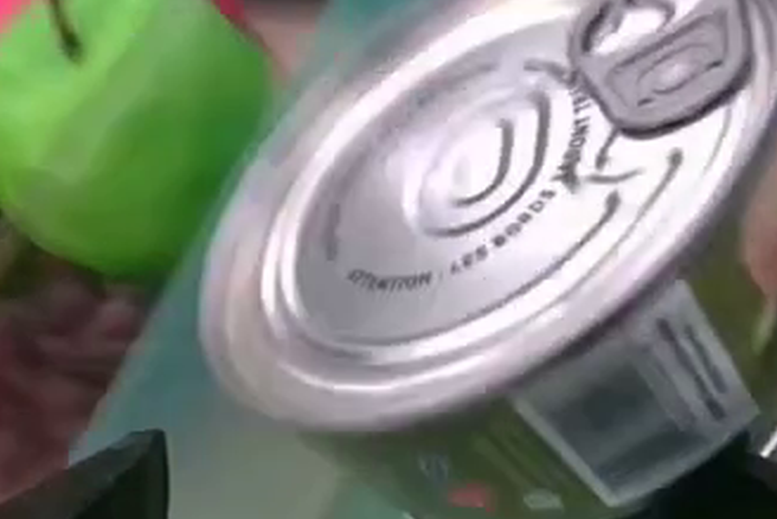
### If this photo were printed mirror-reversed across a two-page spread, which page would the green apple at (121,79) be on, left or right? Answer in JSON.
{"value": "right"}

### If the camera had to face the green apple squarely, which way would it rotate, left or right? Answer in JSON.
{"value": "left"}

